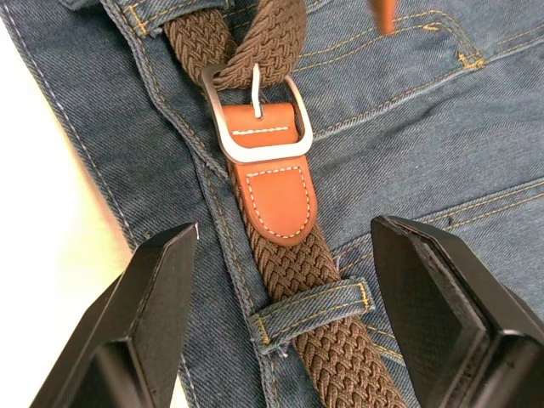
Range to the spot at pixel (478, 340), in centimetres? 5.5 cm
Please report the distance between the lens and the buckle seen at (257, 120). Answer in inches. 5.2 in
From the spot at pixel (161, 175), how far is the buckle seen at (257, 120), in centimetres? 4.4 cm
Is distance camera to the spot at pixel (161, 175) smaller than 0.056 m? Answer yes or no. no
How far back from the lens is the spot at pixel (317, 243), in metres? 0.131 m
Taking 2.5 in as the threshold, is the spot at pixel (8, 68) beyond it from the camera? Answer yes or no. yes
